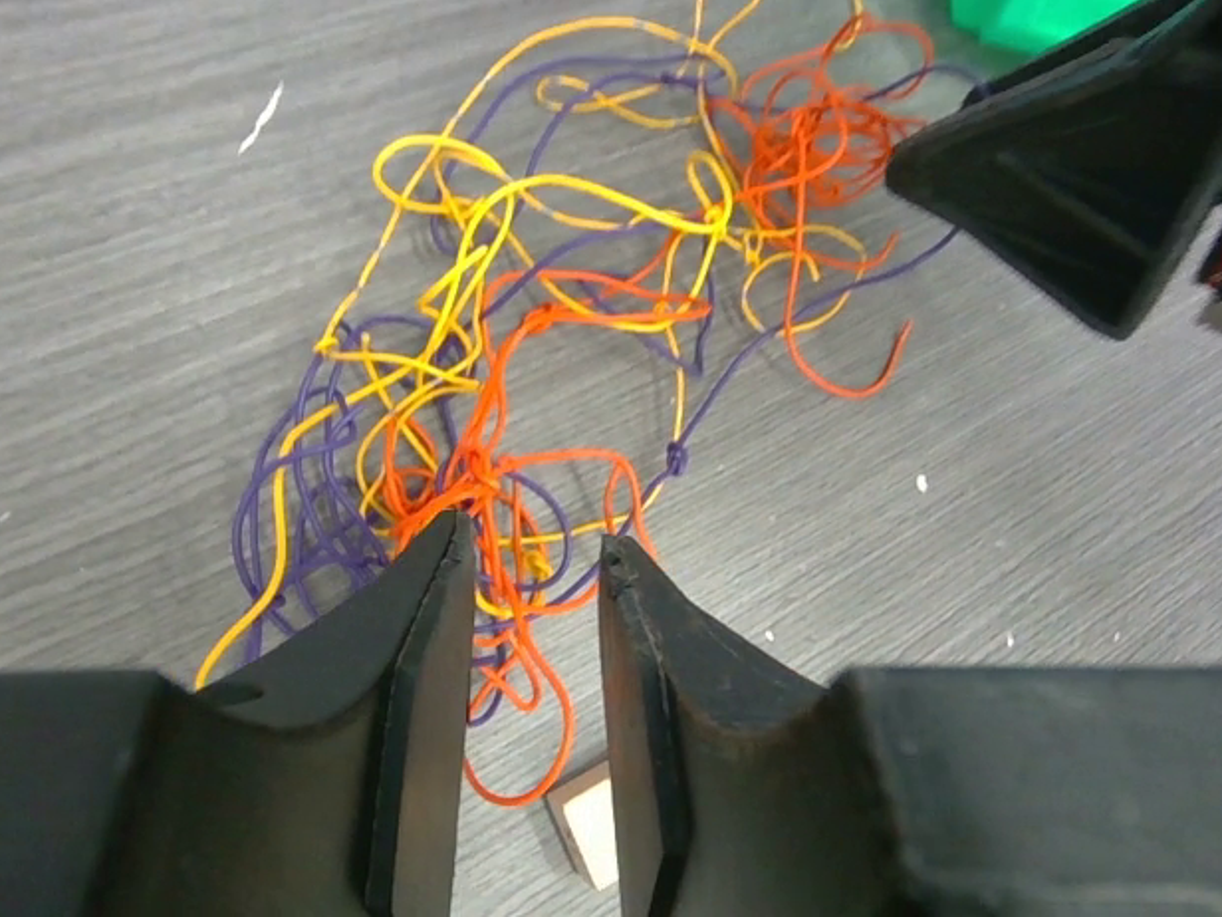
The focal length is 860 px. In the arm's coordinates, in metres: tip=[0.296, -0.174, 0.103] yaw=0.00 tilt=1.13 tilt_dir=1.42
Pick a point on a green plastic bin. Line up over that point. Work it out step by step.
Green plastic bin: pixel (1024, 4)
Spot straight below the gripper: (439, 586)
Error right in the picture ≈ 0.195 m
Error up in the picture ≈ 0.203 m
Picture right, in the arm's axes = (cos(yaw), sin(yaw)) = (cos(0.00), sin(0.00)) = (1.000, 0.000)
Picture up, in the arm's axes = (-sin(yaw), cos(yaw)) = (0.000, 1.000)
Move = error right × picture right + error up × picture up = 0.195 × (1.000, 0.000) + 0.203 × (0.000, 1.000) = (0.195, 0.203) m
Target = tip + move = (0.296, -0.174) + (0.195, 0.203) = (0.491, 0.029) m
Length of the move = √(0.195² + 0.203²) = 0.281 m
Lined up to begin with (within 0.02 m)? 0.281 ≥ 0.02, so no
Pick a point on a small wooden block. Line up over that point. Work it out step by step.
Small wooden block: pixel (580, 802)
Spot straight below the gripper: (439, 586)
Error right in the picture ≈ 0.036 m
Error up in the picture ≈ -0.056 m
Picture right, in the arm's axes = (cos(yaw), sin(yaw)) = (cos(0.00), sin(0.00)) = (1.000, 0.000)
Picture up, in the arm's axes = (-sin(yaw), cos(yaw)) = (0.000, 1.000)
Move = error right × picture right + error up × picture up = 0.036 × (1.000, 0.000) + (-0.056) × (0.000, 1.000) = (0.036, -0.056) m
Target = tip + move = (0.296, -0.174) + (0.036, -0.056) = (0.332, -0.230) m
Length of the move = √(0.036² + (-0.056)²) = 0.067 m
Lined up to begin with (within 0.02 m)? 0.067 ≥ 0.02, so no
